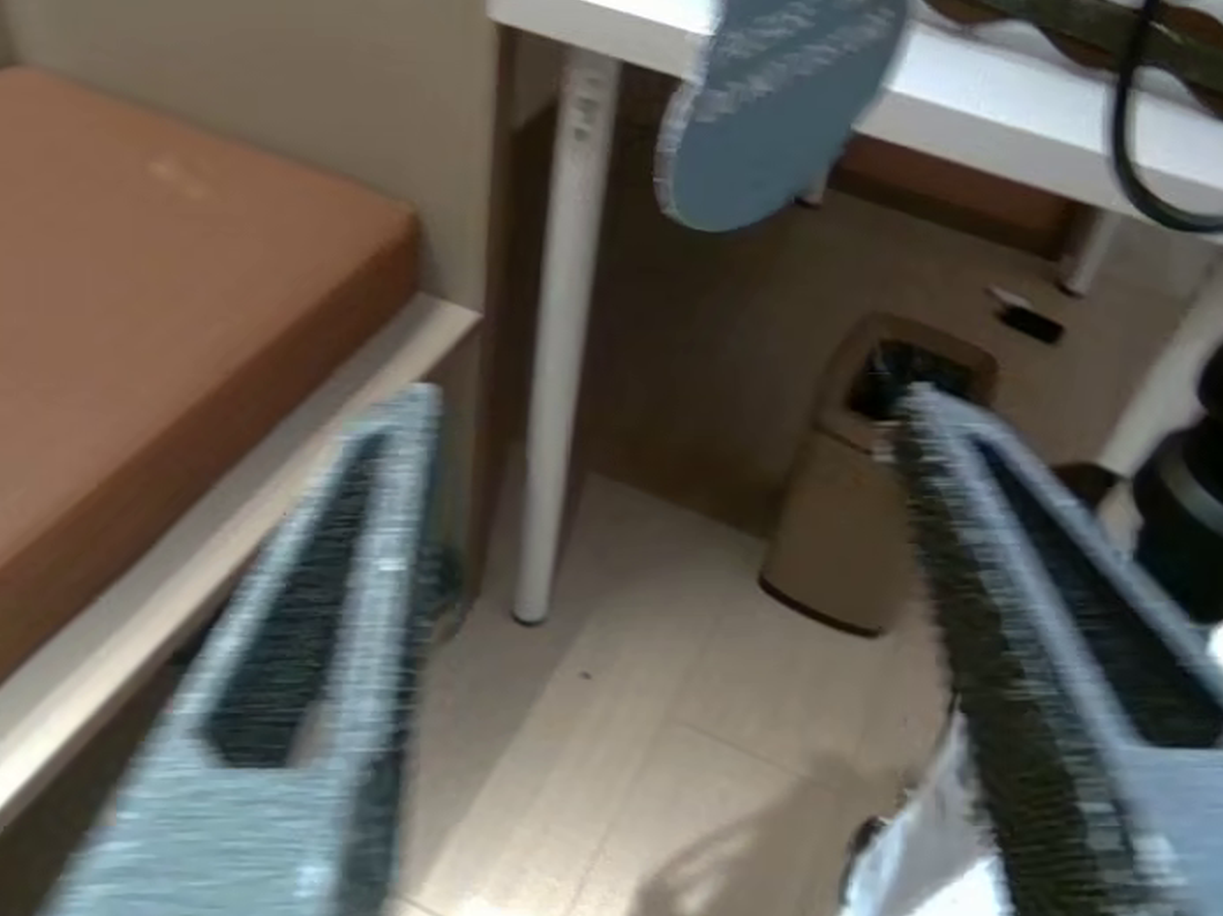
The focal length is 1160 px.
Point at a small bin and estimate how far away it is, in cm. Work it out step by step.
Location: (869, 498)
Edges: (815, 618), (929, 325)
Apparent size = √((929 − 815)² + (618 − 325)²) = 314 px
Physical size ≈ 35.8 cm
Distance = focal length × physical size / apparent size = 1160 × 35.8 / 314 = 132.3 cm
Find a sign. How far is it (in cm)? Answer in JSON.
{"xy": [780, 37], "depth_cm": 22.4}
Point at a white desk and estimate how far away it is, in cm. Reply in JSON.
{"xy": [1026, 76], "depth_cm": 74.8}
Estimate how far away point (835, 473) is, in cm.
121.8
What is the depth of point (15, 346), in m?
0.76
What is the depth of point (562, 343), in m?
1.01
